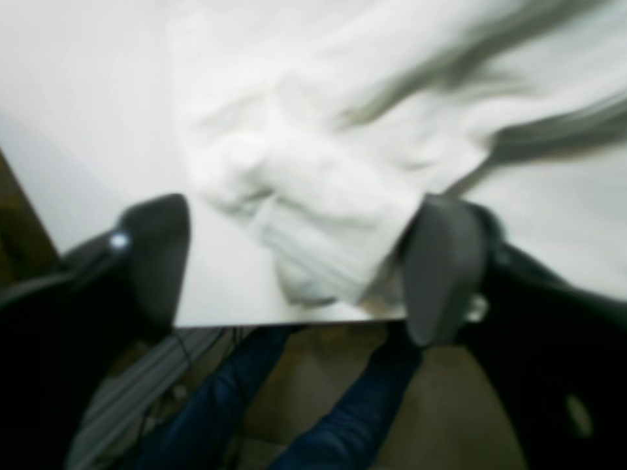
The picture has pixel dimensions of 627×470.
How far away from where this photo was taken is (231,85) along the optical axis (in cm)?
15.0

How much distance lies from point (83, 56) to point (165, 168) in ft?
0.241

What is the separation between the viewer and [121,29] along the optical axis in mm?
166

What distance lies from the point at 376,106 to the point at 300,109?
0.089 ft

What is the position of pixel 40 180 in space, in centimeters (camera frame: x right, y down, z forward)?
(-19.8, -4.0, 24.8)

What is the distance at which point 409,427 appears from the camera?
44.77 inches

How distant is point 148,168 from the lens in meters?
0.194

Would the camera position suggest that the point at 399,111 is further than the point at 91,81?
No

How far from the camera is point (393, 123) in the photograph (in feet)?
0.418

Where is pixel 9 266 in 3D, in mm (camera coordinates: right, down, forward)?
(-1802, 188, 2003)

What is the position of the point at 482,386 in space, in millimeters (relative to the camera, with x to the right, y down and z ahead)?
(467, 420, 998)

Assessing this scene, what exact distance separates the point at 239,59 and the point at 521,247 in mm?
131

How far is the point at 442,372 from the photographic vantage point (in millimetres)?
1027

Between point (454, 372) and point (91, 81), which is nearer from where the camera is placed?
point (91, 81)

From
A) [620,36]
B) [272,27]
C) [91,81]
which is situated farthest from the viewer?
[91,81]

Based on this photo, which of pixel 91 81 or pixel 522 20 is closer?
pixel 522 20

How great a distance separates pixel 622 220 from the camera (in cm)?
11.5

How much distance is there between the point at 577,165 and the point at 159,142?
179 mm

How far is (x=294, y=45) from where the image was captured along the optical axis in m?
0.134

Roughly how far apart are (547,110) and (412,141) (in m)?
0.040

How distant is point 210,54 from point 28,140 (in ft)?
0.573

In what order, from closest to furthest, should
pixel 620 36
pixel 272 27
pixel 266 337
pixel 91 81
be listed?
1. pixel 620 36
2. pixel 272 27
3. pixel 91 81
4. pixel 266 337

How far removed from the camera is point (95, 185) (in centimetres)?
22.1
